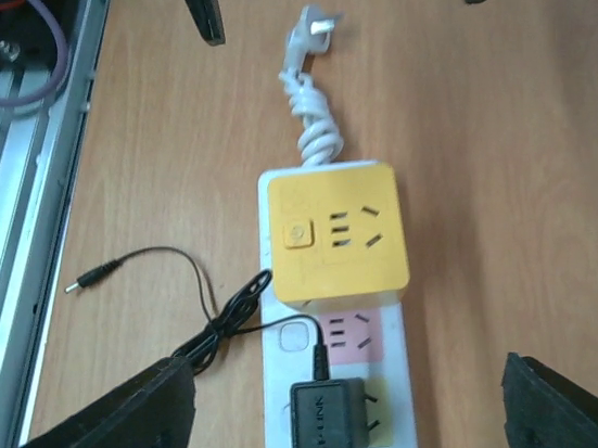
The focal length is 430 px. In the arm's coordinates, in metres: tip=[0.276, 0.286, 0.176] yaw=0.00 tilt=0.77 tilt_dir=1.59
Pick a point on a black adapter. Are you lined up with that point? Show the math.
Black adapter: pixel (329, 408)
Going straight down, the gripper lands at: (350, 376)
Error right in the picture ~ -0.009 m
Error up in the picture ~ -0.012 m
Picture right, in the arm's axes = (cos(yaw), sin(yaw)) = (cos(0.00), sin(0.00)) = (1.000, 0.000)
Picture up, in the arm's axes = (-sin(yaw), cos(yaw)) = (0.000, 1.000)
Move = error right * picture right + error up * picture up = -0.009 * (1.000, 0.000) + (-0.012) * (0.000, 1.000) = (-0.009, -0.012) m
New position = tip + move = (0.276, 0.286) + (-0.009, -0.012) = (0.267, 0.274) m
Distance to move = sqrt((-0.009)**2 + (-0.012)**2) = 0.015 m
Lined up (within 0.02 m)? 0.015 < 0.02, so yes
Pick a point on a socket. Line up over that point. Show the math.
Socket: pixel (353, 332)
Going straight down, the gripper lands at: (350, 376)
Error right in the picture ~ 0.001 m
Error up in the picture ~ 0.023 m
Picture right, in the arm's axes = (cos(yaw), sin(yaw)) = (cos(0.00), sin(0.00)) = (1.000, 0.000)
Picture up, in the arm's axes = (-sin(yaw), cos(yaw)) = (0.000, 1.000)
Move = error right * picture right + error up * picture up = 0.001 * (1.000, 0.000) + 0.023 * (0.000, 1.000) = (0.001, 0.023) m
New position = tip + move = (0.276, 0.286) + (0.001, 0.023) = (0.277, 0.309) m
Distance to move = sqrt(0.001**2 + 0.023**2) = 0.023 m
Already lined up (within 0.02 m)? 0.023 >= 0.02, so no
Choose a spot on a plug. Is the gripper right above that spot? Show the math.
Plug: pixel (309, 37)
Going straight down, the gripper lands at: (350, 376)
Error right in the picture ~ -0.030 m
Error up in the picture ~ 0.232 m
Picture right, in the arm's axes = (cos(yaw), sin(yaw)) = (cos(0.00), sin(0.00)) = (1.000, 0.000)
Picture up, in the arm's axes = (-sin(yaw), cos(yaw)) = (0.000, 1.000)
Move = error right * picture right + error up * picture up = -0.030 * (1.000, 0.000) + 0.232 * (0.000, 1.000) = (-0.030, 0.232) m
New position = tip + move = (0.276, 0.286) + (-0.030, 0.232) = (0.246, 0.518) m
Distance to move = sqrt((-0.030)**2 + 0.232**2) = 0.234 m
Lined up (within 0.02 m)? 0.234 >= 0.02, so no
